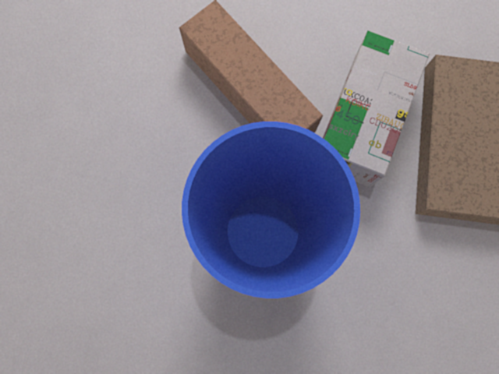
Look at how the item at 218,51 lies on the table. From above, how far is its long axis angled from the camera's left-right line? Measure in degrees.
49°.

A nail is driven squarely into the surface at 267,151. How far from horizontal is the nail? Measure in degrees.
6°.

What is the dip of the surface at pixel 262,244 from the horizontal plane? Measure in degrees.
0°.

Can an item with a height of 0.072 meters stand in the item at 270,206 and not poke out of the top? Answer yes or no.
Yes.

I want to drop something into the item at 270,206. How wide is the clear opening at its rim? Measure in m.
0.079 meters.

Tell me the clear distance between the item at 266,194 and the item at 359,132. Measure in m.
0.030 meters.

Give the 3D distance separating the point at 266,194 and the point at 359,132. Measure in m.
0.078 meters.

